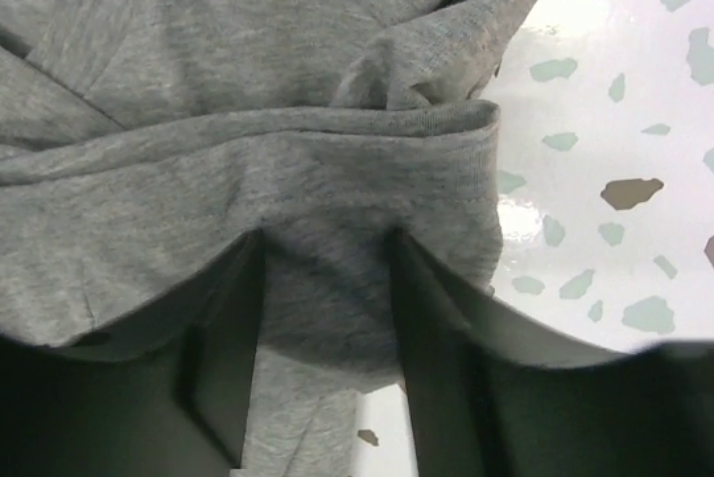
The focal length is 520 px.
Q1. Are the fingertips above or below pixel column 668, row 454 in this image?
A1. Above.

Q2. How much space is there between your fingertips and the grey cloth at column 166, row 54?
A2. 0.072 meters.

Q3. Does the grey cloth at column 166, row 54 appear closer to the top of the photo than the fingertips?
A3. Yes.

